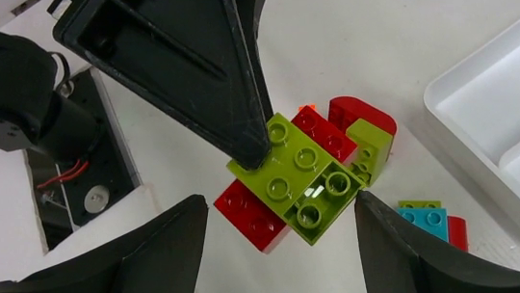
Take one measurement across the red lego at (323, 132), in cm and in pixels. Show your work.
Actual span ~ 3.1 cm
Opposite edges: (299, 112), (352, 156)
Span in pixels = sqrt((352 - 299)**2 + (156 - 112)**2) = 69 px
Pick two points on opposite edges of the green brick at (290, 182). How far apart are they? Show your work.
Actual span ~ 3.0 cm
Opposite edges: (269, 206), (321, 149)
Span in pixels = sqrt((321 - 269)**2 + (206 - 149)**2) = 77 px
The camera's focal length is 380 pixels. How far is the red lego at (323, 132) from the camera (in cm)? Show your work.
Depth = focal length * actual span / span in pixels = 380 * 3.1 / 69 = 17.1 cm
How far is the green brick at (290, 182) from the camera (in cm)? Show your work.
Depth = focal length * actual span / span in pixels = 380 * 3.0 / 77 = 14.8 cm
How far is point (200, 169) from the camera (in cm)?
37.6
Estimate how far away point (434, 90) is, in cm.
30.4
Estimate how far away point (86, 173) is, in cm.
40.8
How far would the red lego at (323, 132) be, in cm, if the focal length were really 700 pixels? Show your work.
Depth = focal length * actual span / span in pixels = 700 * 3.1 / 69 = 31.4 cm
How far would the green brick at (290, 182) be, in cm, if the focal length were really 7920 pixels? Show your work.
Depth = focal length * actual span / span in pixels = 7920 * 3.0 / 77 = 308.6 cm
